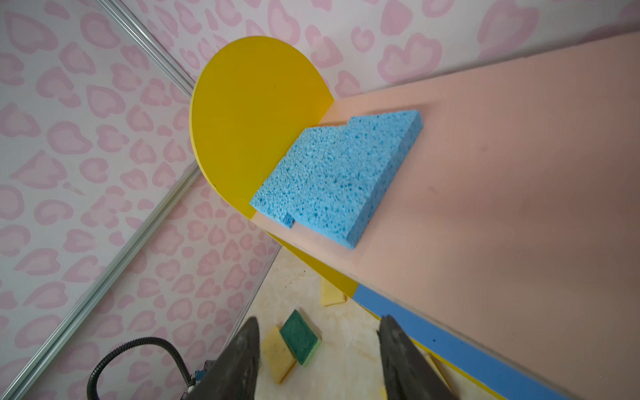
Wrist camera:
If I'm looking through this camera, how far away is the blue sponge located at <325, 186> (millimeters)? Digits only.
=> 199
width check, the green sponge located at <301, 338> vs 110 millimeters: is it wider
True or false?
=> false
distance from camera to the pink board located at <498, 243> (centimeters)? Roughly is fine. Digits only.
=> 11
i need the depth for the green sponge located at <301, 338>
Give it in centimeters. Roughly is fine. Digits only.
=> 58
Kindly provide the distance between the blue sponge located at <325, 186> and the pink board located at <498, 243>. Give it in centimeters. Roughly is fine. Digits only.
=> 12
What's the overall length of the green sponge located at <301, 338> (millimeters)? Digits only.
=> 113
